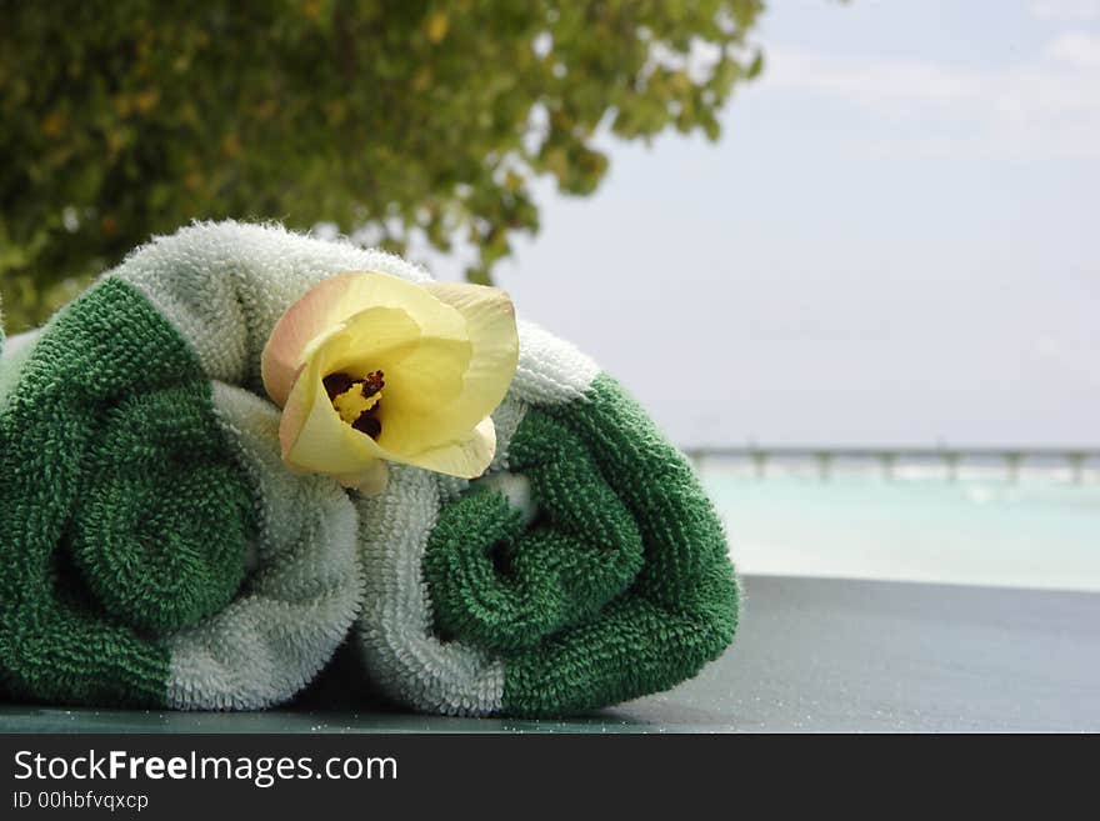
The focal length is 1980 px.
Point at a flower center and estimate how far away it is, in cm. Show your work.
Pixel: (358, 400)
Edge pixels: (338, 373), (380, 432)
Apparent span = sqrt((380 - 338)**2 + (432 - 373)**2) = 72 px
Physical span ~ 2.2 cm
Distance = focal length * physical span / apparent span = 1980 * 2.2 / 72 = 60.5 cm
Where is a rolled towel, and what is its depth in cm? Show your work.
Pixel: (548, 559)
Edge pixels: (368, 675), (690, 469)
Apparent span = sqrt((690 - 368)**2 + (675 - 469)**2) = 382 px
Physical span ~ 12.0 cm
Distance = focal length * physical span / apparent span = 1980 * 12.0 / 382 = 62.2 cm
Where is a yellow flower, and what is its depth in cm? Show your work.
Pixel: (391, 376)
Edge pixels: (271, 396), (516, 354)
Apparent span = sqrt((516 - 271)**2 + (396 - 354)**2) = 249 px
Physical span ~ 7.4 cm
Distance = focal length * physical span / apparent span = 1980 * 7.4 / 249 = 58.8 cm
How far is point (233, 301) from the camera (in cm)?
61.3
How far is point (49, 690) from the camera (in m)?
0.601
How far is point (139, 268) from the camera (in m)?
0.615
